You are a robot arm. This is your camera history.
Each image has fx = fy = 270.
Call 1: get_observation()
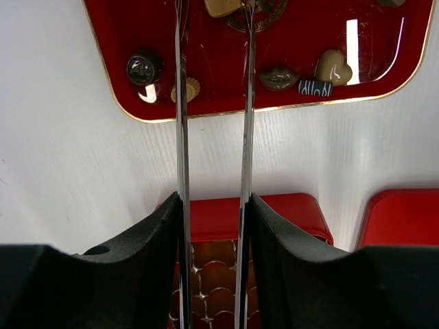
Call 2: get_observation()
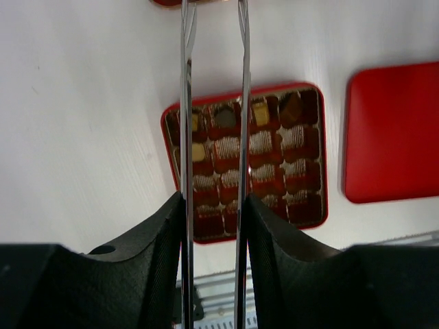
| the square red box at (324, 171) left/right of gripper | right |
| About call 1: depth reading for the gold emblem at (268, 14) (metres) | 0.201 |
